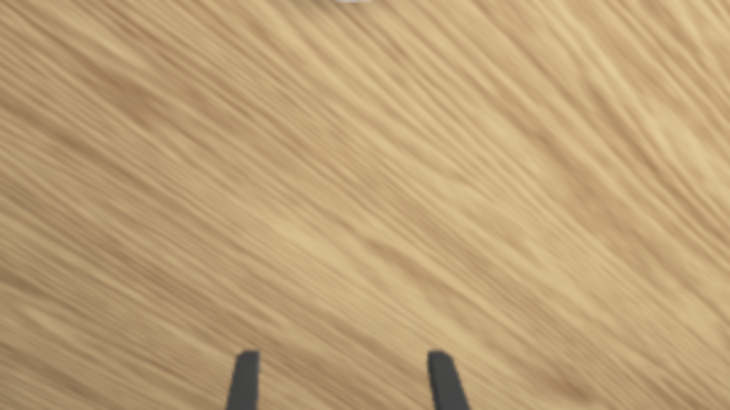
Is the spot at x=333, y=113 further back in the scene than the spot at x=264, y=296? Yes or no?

no

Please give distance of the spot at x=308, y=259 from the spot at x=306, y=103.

It's about 11.4 centimeters.

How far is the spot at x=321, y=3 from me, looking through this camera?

Maybe 39.9 centimeters.

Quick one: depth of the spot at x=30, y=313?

Maybe 51.7 centimeters.

